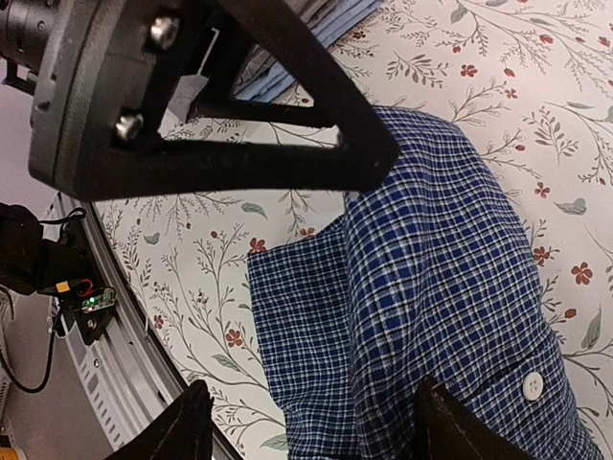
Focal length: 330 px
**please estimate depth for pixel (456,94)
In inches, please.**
9.7

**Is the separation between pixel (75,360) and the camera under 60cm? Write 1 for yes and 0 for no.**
1

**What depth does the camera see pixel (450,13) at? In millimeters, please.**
277

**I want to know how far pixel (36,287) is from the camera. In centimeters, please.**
27.9

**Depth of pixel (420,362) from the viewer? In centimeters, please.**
10.3

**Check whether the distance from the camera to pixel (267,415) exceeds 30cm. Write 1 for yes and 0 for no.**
0

